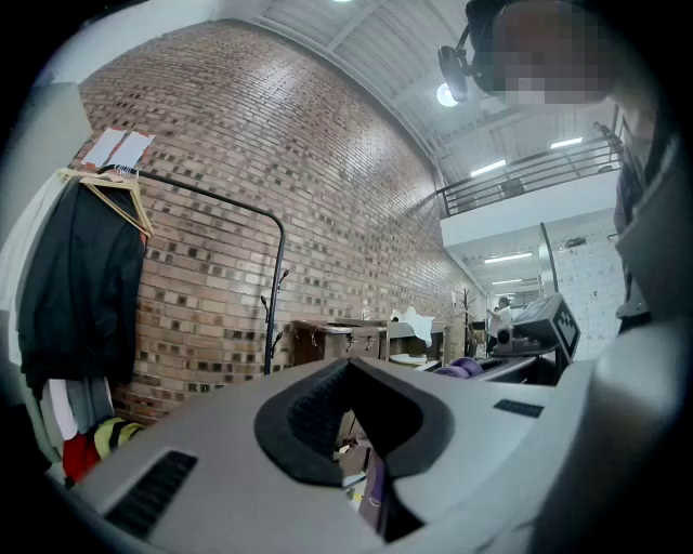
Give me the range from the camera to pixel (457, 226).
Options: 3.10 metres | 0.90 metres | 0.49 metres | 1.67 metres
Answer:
3.10 metres
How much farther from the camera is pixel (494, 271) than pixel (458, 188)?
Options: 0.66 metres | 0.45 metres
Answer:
0.66 metres
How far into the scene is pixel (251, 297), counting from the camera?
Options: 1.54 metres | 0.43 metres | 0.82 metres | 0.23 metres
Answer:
0.82 metres
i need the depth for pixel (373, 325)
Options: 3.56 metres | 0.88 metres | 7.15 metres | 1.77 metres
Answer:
0.88 metres
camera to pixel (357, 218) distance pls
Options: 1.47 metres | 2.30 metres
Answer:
1.47 metres
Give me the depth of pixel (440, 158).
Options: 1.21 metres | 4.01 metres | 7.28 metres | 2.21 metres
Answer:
4.01 metres
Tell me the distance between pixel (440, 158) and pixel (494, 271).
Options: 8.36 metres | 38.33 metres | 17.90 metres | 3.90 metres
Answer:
3.90 metres
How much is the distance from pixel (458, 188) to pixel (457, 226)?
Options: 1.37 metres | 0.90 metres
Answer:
1.37 metres
